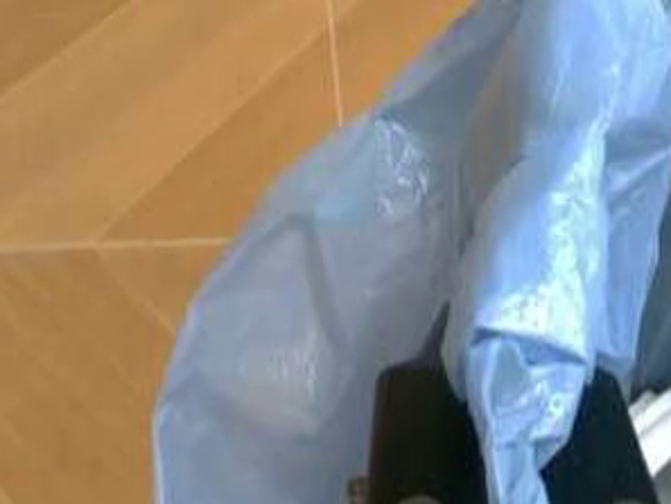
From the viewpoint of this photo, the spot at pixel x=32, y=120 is 650 mm away.
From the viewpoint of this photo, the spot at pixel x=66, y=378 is 537 mm away.
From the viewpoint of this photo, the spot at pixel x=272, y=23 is 731 mm away.
